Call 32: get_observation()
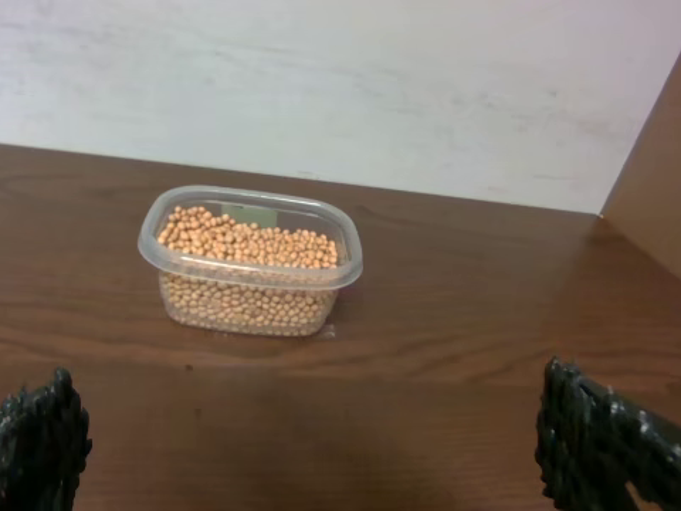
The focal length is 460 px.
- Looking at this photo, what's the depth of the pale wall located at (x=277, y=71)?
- 541 millimeters.
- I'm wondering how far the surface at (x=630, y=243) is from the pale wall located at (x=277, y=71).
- 532 millimeters.
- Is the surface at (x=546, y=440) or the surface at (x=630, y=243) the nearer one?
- The surface at (x=546, y=440).
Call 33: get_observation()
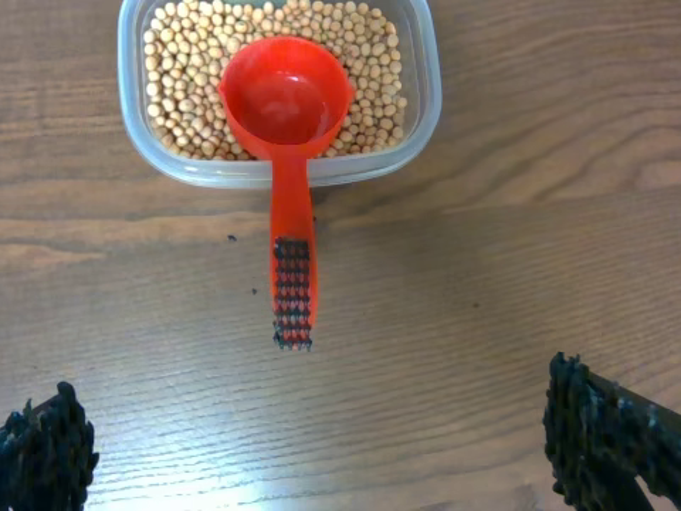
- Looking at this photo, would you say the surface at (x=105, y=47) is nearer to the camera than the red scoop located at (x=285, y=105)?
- No.
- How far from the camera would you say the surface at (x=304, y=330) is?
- 205 millimeters.
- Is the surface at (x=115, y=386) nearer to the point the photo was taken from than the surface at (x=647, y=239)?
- Yes.
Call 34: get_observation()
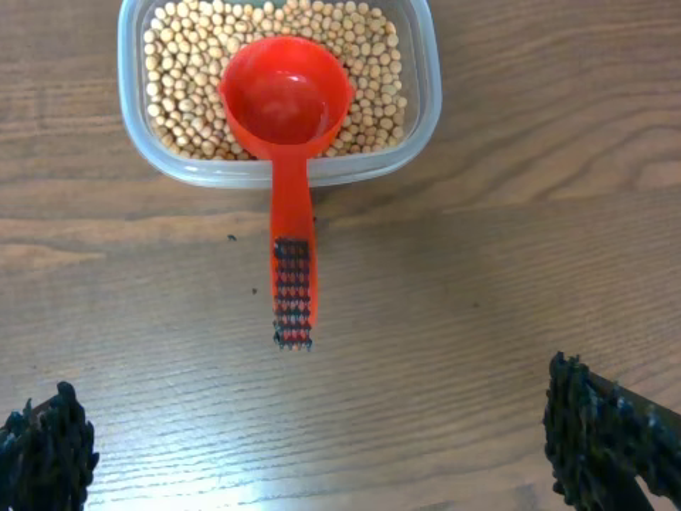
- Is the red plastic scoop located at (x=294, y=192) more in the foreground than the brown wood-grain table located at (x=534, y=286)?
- Yes.
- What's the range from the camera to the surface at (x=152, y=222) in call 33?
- 275 millimeters.
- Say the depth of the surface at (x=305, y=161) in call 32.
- 609 millimeters.
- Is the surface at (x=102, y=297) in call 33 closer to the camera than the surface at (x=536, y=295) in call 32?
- Yes.
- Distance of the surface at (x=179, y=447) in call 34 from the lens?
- 265 millimeters.
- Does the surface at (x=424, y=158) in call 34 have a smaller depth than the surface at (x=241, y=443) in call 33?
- No.
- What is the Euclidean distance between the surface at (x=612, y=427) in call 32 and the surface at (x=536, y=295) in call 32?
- 451 millimeters.
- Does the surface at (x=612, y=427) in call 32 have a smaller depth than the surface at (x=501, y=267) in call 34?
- Yes.
